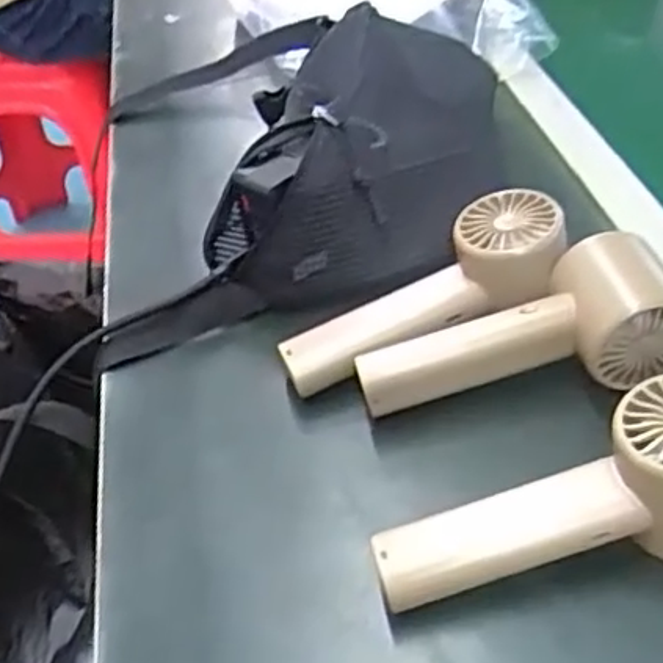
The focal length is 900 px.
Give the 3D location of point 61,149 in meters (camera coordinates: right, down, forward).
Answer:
(-0.555, -0.373, 1.912)

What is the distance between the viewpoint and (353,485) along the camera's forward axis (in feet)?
1.371

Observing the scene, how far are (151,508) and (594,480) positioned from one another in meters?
0.199

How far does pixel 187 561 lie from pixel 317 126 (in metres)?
0.255

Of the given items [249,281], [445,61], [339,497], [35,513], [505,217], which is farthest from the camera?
[35,513]

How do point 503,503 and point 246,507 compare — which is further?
point 246,507

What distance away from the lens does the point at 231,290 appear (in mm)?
518

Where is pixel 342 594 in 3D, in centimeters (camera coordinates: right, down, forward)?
(0.5, 11.1, 37.5)

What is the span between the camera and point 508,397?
17.26 inches

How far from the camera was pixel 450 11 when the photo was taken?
702 millimetres

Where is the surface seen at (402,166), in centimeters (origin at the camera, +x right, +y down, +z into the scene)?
(4.1, -9.4, 52.4)

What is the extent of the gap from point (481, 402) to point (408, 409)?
3.7 cm

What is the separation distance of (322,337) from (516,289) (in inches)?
3.96

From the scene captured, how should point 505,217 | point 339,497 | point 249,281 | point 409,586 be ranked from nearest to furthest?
point 409,586
point 339,497
point 505,217
point 249,281

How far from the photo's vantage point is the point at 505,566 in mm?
355

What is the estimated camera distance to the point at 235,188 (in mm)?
505

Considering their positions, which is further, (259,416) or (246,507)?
(259,416)

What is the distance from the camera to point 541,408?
42.9cm

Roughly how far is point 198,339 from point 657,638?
11.45 inches

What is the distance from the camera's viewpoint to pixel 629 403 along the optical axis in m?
0.355

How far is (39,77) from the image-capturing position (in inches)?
59.78

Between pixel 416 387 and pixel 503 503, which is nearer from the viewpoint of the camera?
pixel 503 503

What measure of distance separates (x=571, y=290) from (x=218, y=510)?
0.198 meters
